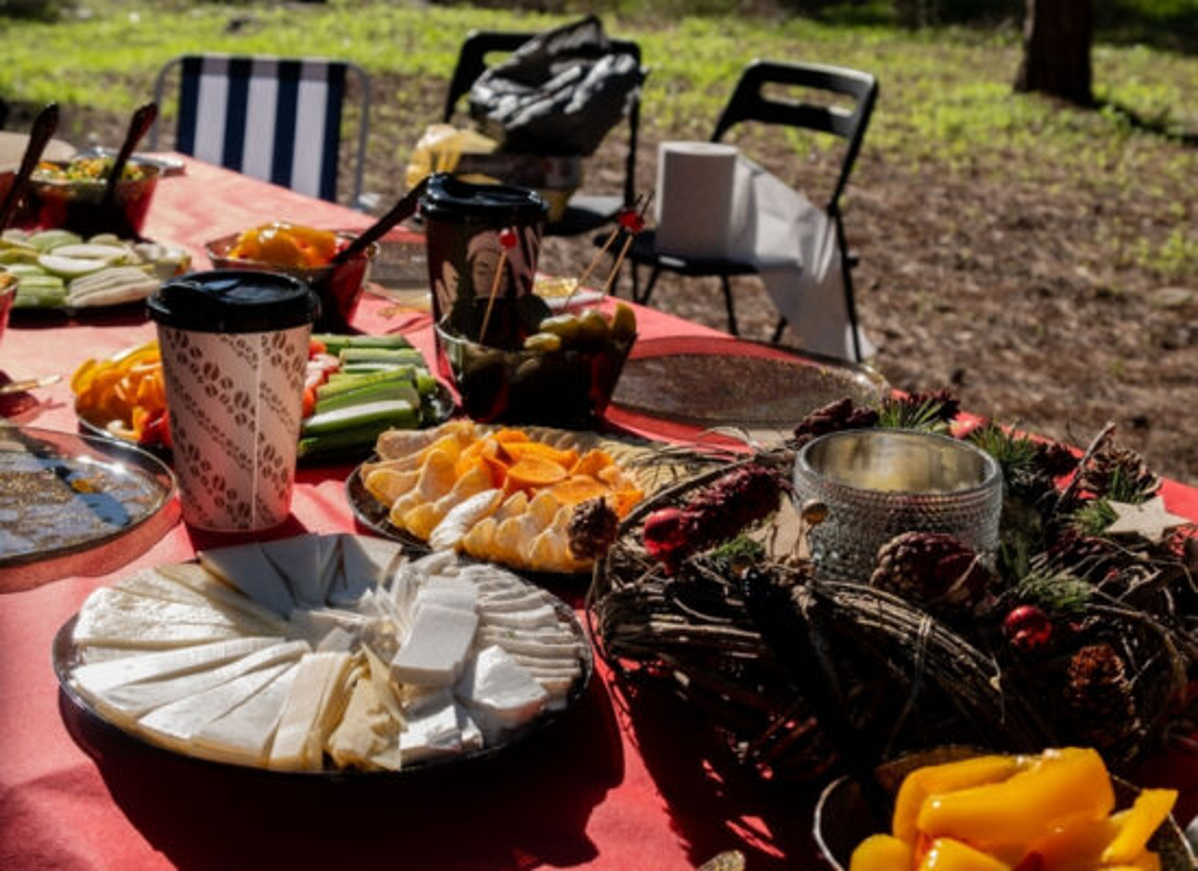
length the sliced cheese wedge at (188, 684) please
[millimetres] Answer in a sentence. I'd say 99 millimetres.
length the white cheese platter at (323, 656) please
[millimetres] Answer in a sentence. I'd say 255 millimetres.
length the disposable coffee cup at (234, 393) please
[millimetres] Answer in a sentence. I'd say 145 millimetres.
